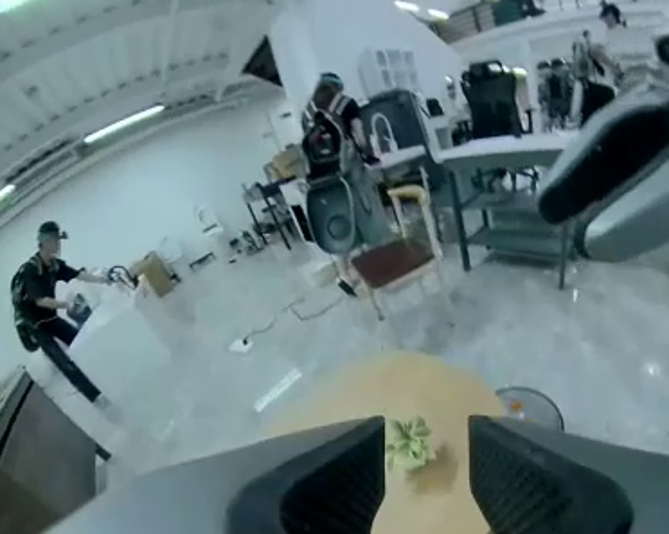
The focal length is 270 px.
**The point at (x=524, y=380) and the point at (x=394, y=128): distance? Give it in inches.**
Roughly 85.6 in in a straight line.

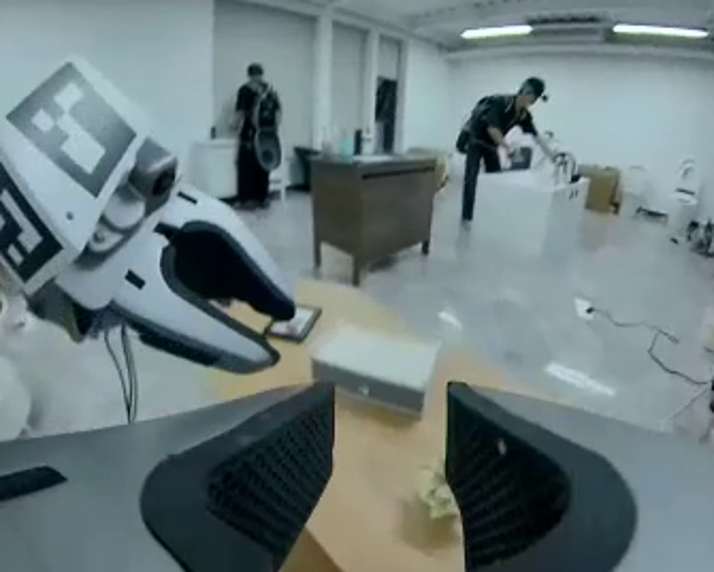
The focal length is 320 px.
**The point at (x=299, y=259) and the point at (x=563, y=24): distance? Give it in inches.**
Roughly 195.3 in in a straight line.

